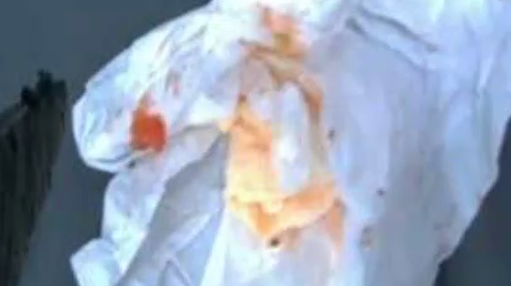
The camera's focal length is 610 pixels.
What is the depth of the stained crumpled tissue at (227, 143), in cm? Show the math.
Real span ≈ 9.1 cm
Edge pixels: (87, 81), (456, 246)
Span in pixels = √((456 - 87)² + (246 - 81)²) = 404 px
Distance from the camera = focal length × real span / span in pixels = 610 × 9.1 / 404 = 13.7 cm
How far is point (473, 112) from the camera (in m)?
0.153
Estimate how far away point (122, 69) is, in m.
0.138
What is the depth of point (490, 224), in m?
0.150
